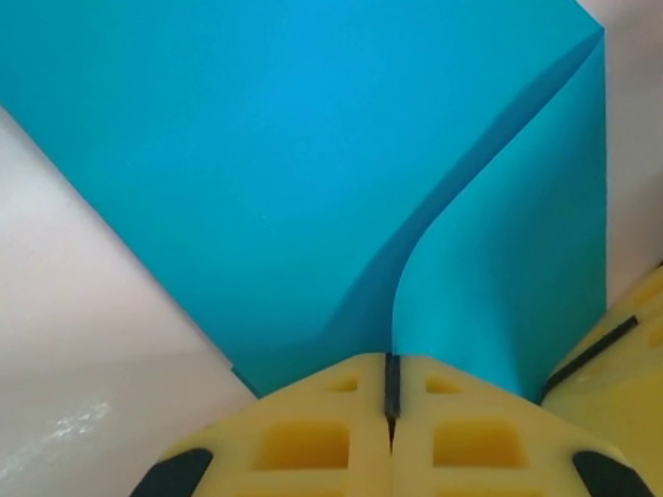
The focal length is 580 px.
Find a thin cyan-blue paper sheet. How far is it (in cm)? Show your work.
Pixel: (280, 46)
Opposite edges: (5, 107), (603, 107)
Size in the image = 603 - 5 = 598 px
Actual size ~ 11.2 cm
Distance = focal length * actual size / size in the image = 580 * 11.2 / 598 = 10.9 cm
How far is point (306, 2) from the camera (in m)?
0.110
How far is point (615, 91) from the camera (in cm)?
12.7
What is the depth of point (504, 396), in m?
0.077
